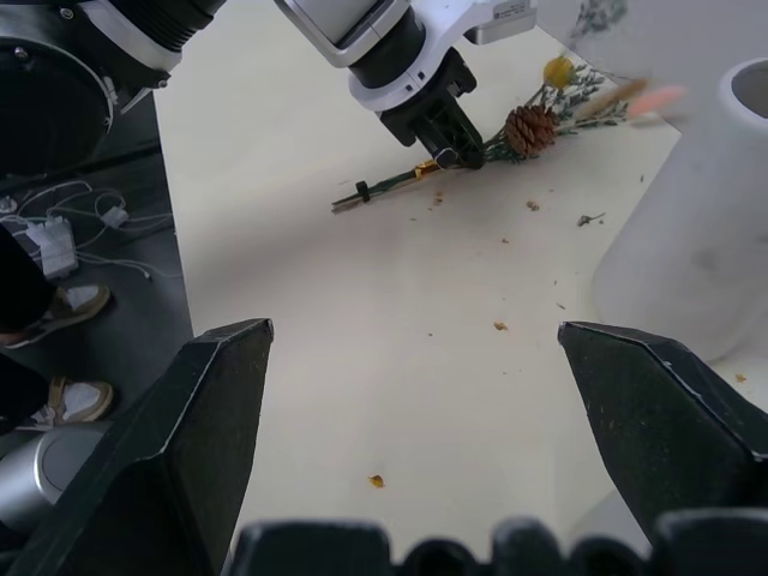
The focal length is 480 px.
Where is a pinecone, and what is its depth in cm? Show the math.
Location: (532, 125)
Endpoints: (505, 131), (555, 131)
Size in the image = 555 - 505 = 50 px
Actual size: about 3.9 cm
Depth = focal length * actual size / size in the image = 480 * 3.9 / 50 = 37.4 cm
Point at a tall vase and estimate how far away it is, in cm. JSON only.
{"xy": [681, 275], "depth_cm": 21.5}
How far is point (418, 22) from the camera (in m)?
0.264
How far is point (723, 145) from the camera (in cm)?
17.6
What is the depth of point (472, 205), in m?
0.347
